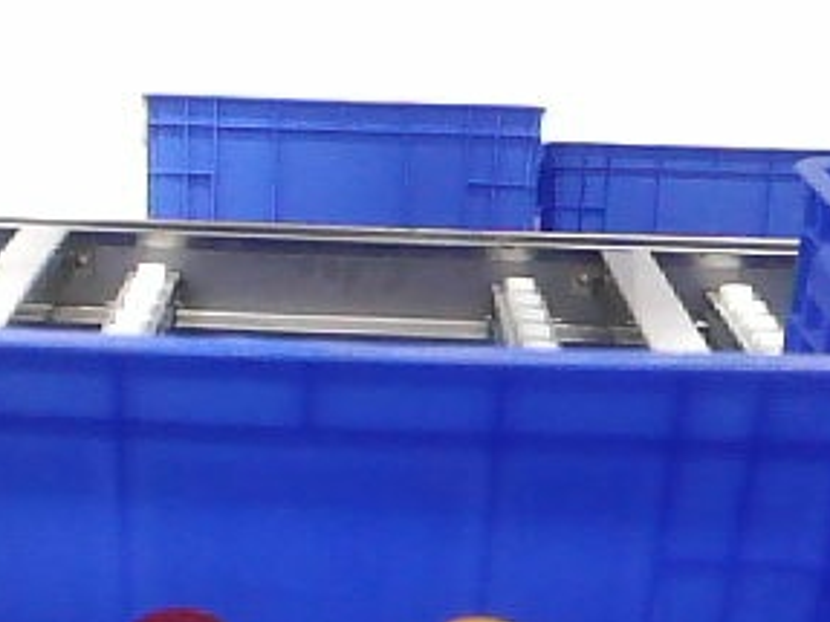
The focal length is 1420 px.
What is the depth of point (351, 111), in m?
1.523
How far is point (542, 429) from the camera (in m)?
0.519
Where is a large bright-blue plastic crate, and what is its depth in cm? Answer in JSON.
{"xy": [227, 160], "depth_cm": 153.7}
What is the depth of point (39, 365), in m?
0.516
